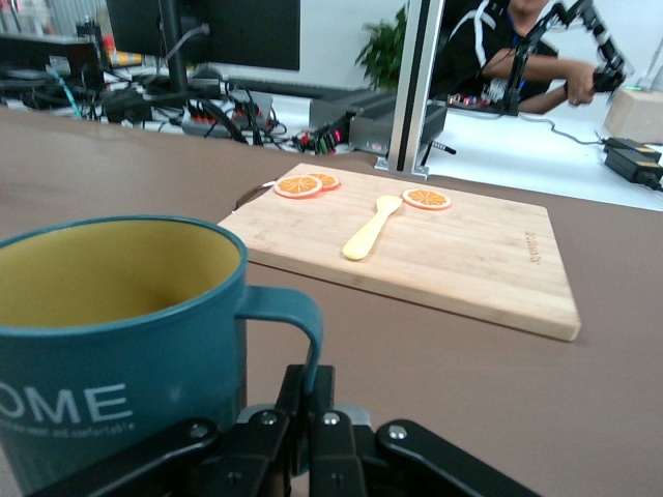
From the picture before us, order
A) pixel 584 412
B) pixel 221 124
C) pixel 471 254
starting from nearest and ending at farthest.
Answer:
1. pixel 584 412
2. pixel 471 254
3. pixel 221 124

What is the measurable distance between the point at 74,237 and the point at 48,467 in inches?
3.21

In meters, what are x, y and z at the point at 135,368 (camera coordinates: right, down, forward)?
(-0.048, 0.028, 0.096)

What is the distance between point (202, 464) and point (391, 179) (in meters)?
0.472

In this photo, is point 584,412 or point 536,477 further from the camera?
point 584,412

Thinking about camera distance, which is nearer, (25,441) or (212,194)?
(25,441)

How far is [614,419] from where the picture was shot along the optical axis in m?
0.248

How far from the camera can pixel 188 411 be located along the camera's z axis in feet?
0.362

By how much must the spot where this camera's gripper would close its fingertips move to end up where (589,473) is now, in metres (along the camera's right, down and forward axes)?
(0.149, 0.058, 0.052)

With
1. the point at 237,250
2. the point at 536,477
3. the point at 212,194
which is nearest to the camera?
the point at 237,250

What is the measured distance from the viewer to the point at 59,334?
3.41 inches

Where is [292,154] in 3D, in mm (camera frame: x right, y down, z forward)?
(-68, -159, 649)

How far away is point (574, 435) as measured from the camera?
23.7 centimetres

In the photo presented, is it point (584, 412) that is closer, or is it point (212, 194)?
point (584, 412)

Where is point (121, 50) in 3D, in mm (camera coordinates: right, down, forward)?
(-565, -539, 1057)

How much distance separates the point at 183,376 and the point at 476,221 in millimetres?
397

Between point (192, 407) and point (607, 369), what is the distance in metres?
0.295

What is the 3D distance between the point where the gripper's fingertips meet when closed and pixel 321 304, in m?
0.163

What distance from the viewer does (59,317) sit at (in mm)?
147

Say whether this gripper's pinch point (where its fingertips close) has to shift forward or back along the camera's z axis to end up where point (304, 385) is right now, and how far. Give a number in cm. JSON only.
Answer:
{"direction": "back", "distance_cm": 2.3}

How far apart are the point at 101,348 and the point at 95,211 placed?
0.414m

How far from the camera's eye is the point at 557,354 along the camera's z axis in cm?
29.4

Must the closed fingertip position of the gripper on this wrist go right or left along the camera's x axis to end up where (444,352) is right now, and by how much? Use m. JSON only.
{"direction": "right", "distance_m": 0.090}

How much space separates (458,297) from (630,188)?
511 mm

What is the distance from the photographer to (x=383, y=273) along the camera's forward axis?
0.341 metres

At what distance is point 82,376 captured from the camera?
0.092 m

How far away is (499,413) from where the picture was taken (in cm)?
24.6
